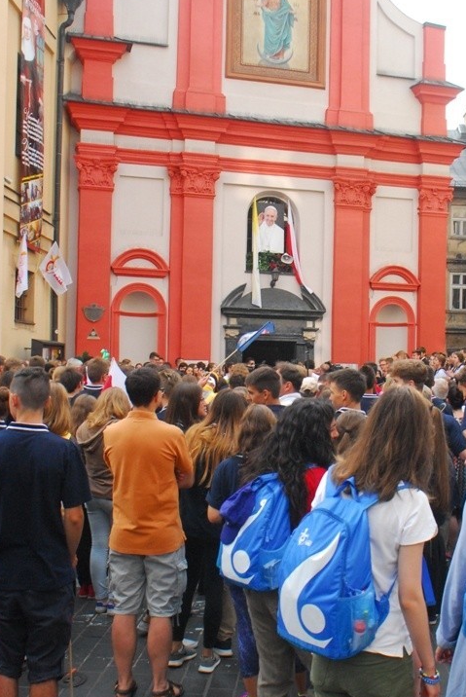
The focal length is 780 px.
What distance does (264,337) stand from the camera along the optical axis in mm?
23085

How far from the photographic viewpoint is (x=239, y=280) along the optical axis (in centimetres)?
2323

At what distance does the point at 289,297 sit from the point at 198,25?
26.6 feet

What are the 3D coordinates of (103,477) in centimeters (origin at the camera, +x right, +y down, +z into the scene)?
(-106, 106, 639)

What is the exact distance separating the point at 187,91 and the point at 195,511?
19.3 metres

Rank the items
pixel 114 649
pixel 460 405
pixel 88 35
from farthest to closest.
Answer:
pixel 88 35
pixel 460 405
pixel 114 649

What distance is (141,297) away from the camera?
23.0 metres

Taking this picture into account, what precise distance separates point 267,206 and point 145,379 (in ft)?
63.6

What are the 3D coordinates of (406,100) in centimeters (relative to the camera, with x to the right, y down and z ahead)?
(545, -776, 2471)

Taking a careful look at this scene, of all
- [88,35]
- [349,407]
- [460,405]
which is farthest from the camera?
[88,35]

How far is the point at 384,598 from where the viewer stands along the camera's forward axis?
2.78 metres

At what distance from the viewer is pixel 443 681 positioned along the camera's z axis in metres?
5.18

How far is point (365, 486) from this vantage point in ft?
9.31

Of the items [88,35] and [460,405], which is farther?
[88,35]

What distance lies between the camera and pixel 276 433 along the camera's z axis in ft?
12.9

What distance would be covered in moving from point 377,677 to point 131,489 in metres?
2.46

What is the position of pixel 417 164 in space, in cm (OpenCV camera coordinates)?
(584, -580, 2469)

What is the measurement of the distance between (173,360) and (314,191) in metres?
6.78

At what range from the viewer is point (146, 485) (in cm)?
487

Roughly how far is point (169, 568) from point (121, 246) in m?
18.4

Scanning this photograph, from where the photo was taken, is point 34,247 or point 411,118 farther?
point 411,118

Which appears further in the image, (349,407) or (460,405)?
(460,405)

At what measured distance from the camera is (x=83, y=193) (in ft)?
72.6
